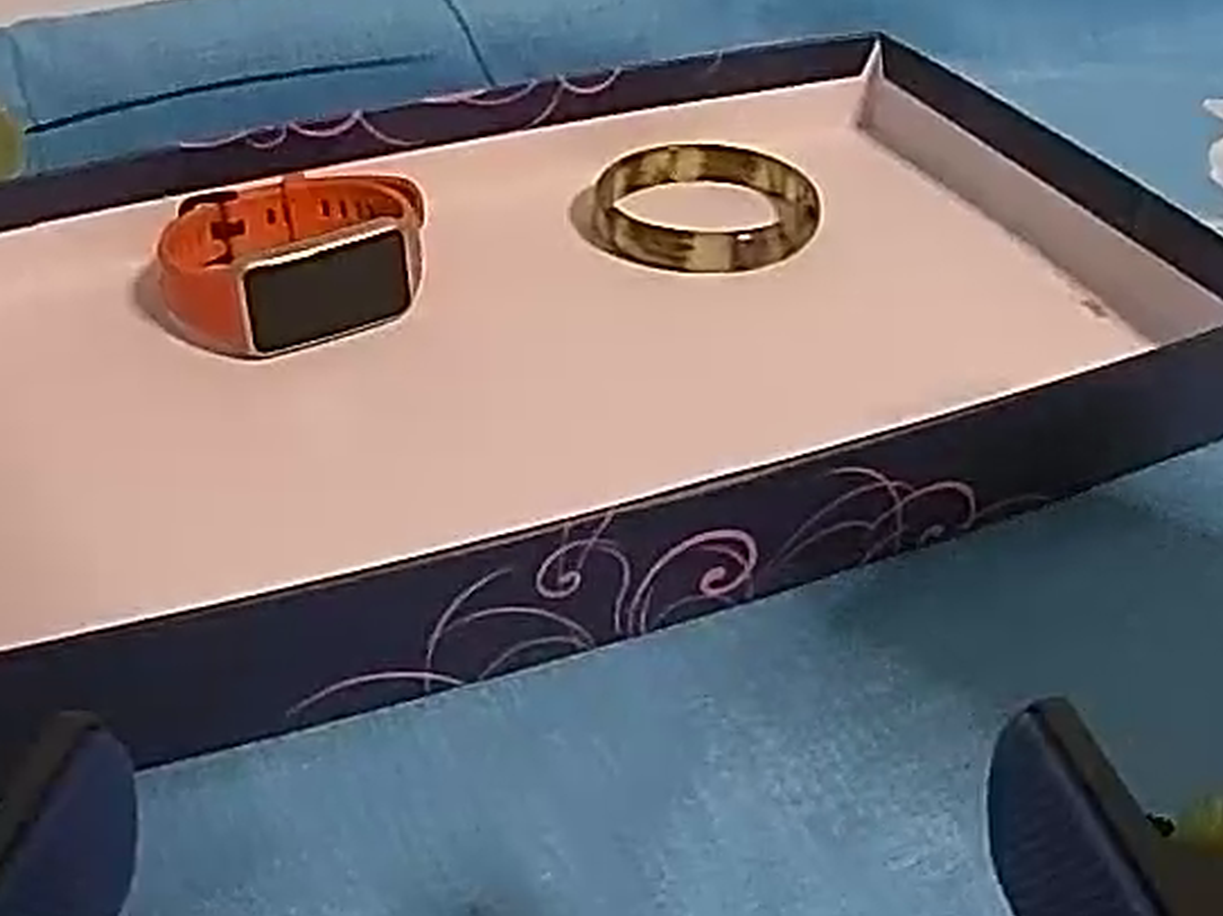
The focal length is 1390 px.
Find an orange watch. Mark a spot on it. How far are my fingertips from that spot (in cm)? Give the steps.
Where the fingertips would meet: pixel (550, 724), depth ≈ 13.1 cm
Orange watch: pixel (310, 258), depth ≈ 31.7 cm
Ahead = object depth − fingertip depth = 31.7 − 13.1 = 18.6 cm
Right of the fingertips ≈ -5.6 cm
Down from the fingertips ≈ -5.9 cm
Distance = √(ahead² + right² + down²) = √(18.6² + (-5.6)² + (-5.9)²) = 20.3 cm
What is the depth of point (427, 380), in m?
0.31
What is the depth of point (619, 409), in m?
0.30
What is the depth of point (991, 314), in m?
0.34
